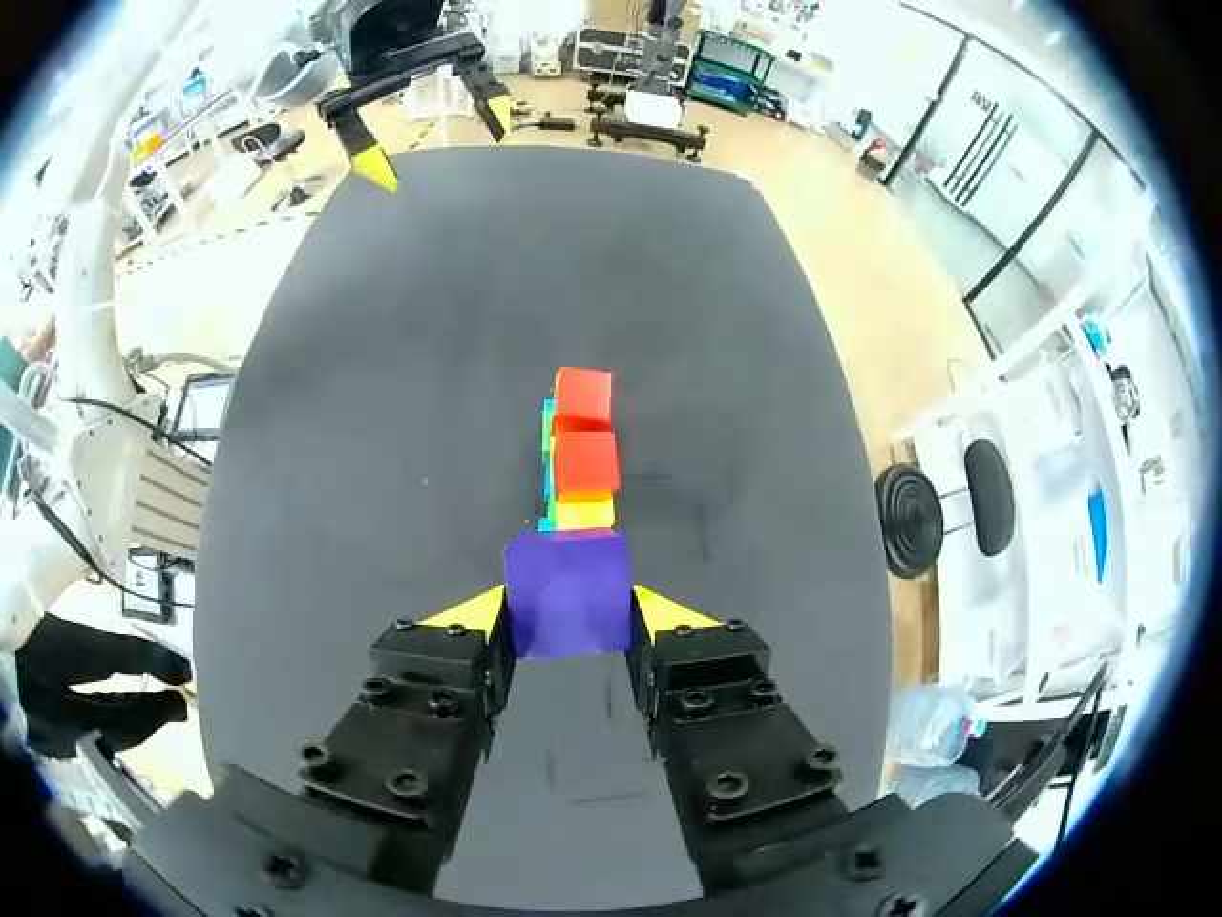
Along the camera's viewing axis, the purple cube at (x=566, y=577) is 10.3 cm out.
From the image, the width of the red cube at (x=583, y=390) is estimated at 2.9 cm.
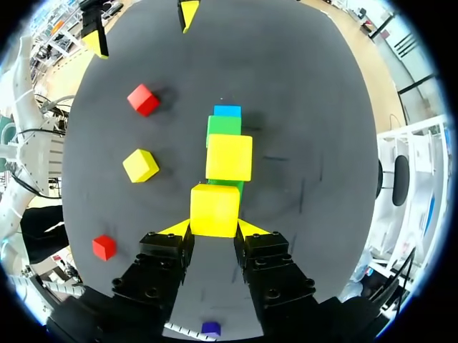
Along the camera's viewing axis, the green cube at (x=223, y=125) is 13.1 cm out.
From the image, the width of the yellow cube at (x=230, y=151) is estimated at 2.9 cm.
